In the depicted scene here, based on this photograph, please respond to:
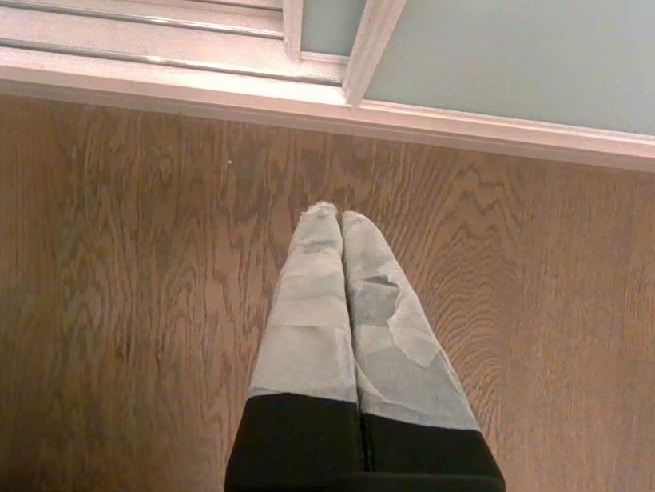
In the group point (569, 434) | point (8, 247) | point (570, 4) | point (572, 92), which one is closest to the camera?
point (570, 4)

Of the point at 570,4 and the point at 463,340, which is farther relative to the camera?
the point at 463,340

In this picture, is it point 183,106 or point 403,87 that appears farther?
point 183,106

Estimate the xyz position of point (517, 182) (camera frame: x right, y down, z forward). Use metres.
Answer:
(0.223, -0.075, 0.625)

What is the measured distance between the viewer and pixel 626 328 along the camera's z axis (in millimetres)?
639

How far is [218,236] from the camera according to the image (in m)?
0.587

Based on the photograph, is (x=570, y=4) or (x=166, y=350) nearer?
(x=570, y=4)

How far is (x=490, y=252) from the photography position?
62.0cm

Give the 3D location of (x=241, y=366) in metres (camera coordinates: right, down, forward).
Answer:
(-0.099, 0.139, 0.585)

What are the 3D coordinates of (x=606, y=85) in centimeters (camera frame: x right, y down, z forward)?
(22.4, -12.9, 43.0)

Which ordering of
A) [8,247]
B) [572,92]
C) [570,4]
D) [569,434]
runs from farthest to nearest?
[569,434]
[8,247]
[572,92]
[570,4]

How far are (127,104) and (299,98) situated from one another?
0.204 metres

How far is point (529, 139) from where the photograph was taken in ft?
1.875

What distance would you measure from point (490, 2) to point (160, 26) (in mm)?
342

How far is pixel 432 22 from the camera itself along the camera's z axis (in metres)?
0.351

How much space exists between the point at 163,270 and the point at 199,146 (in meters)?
0.148

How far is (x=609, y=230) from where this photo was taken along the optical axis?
638 mm

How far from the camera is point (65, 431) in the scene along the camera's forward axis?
56.2cm

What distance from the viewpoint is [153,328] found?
576 millimetres

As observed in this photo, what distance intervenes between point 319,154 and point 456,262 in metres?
0.205

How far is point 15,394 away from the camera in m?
0.557

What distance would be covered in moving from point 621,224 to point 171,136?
0.544 meters

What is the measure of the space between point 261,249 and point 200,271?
0.247 ft
